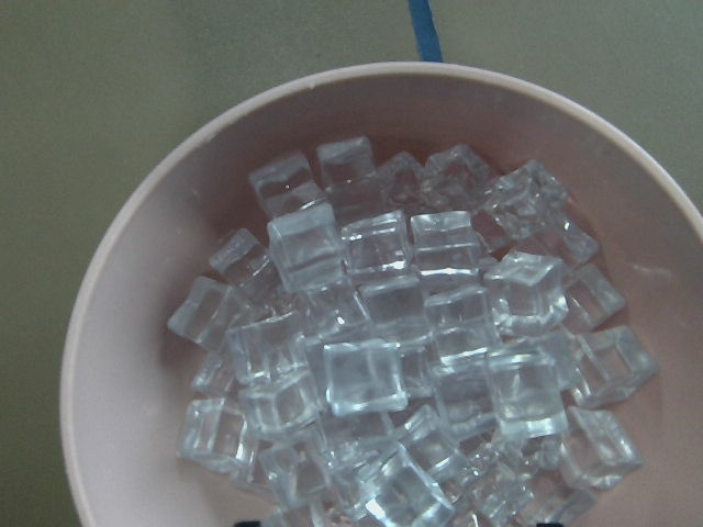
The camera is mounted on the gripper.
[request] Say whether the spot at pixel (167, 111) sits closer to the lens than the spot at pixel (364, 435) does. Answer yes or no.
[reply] no
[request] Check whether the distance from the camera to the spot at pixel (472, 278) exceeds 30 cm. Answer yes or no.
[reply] no
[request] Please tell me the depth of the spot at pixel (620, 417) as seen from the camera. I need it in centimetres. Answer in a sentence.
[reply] From the viewpoint of this photo, the spot at pixel (620, 417) is 18.9 cm away.
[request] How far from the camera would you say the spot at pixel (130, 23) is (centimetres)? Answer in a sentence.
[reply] The spot at pixel (130, 23) has a depth from the camera of 24.0 cm.
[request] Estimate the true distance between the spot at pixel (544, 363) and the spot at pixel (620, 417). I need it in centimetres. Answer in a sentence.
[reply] A string stretched from the spot at pixel (544, 363) to the spot at pixel (620, 417) would measure 4.8 cm.
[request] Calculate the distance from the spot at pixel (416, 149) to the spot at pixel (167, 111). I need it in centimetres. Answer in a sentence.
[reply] Taking depth into account, the spot at pixel (416, 149) and the spot at pixel (167, 111) are 12.6 cm apart.
